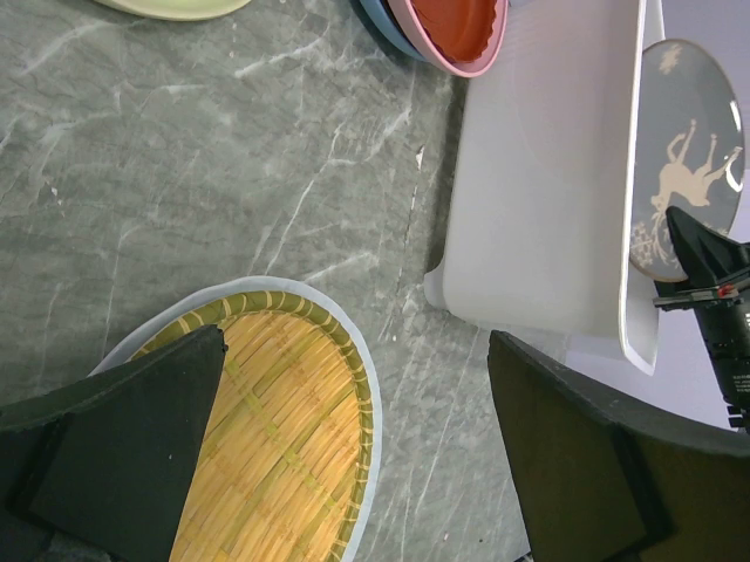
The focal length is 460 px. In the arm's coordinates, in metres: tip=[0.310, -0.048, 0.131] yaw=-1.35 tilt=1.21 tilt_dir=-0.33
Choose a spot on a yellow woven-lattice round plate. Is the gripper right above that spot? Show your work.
Yellow woven-lattice round plate: at (277, 491)
Where the gripper would land: (159, 323)
Gap right in the image ≈ 0.045 m
Gap up in the image ≈ -0.085 m
Image right, in the arm's axes = (cos(yaw), sin(yaw)) = (cos(-1.35), sin(-1.35)) = (0.219, -0.976)
Image up, in the arm's axes = (-sin(yaw), cos(yaw)) = (0.976, 0.219)
Move = gap right × image right + gap up × image up = 0.045 × (0.219, -0.976) + (-0.085) × (0.976, 0.219) = (-0.073, -0.063) m
Target = tip + move = (0.310, -0.048) + (-0.073, -0.063) = (0.237, -0.111) m
Distance to move = √((-0.073)² + (-0.063)²) = 0.096 m
Lined up (within 0.02 m)? 0.096 ≥ 0.02, so no
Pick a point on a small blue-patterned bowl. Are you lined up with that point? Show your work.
Small blue-patterned bowl: at (396, 35)
Where the gripper would land: (159, 323)
Gap right in the image ≈ 0.150 m
Gap up in the image ≈ 0.204 m
Image right, in the arm's axes = (cos(yaw), sin(yaw)) = (cos(-1.35), sin(-1.35)) = (0.219, -0.976)
Image up, in the arm's axes = (-sin(yaw), cos(yaw)) = (0.976, 0.219)
Move = gap right × image right + gap up × image up = 0.150 × (0.219, -0.976) + 0.204 × (0.976, 0.219) = (0.232, -0.102) m
Target = tip + move = (0.310, -0.048) + (0.232, -0.102) = (0.542, -0.150) m
Distance to move = √(0.232² + (-0.102)²) = 0.253 m
Lined up (within 0.02 m)? 0.253 ≥ 0.02, so no
